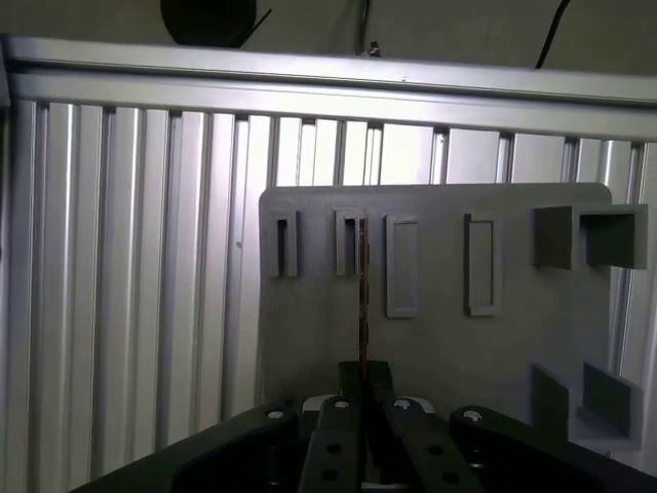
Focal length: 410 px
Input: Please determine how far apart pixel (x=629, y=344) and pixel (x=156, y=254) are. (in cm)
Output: 29.4
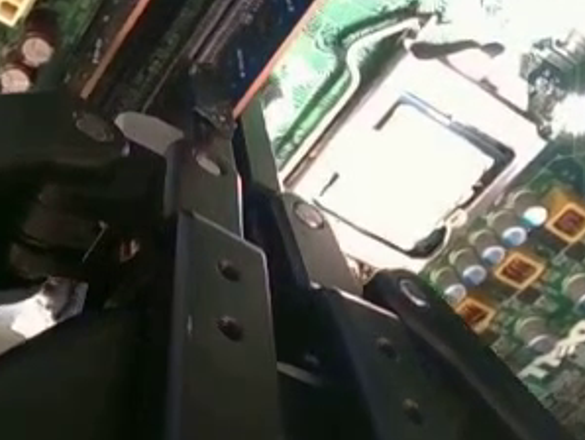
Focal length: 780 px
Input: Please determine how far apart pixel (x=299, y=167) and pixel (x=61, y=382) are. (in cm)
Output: 12.4
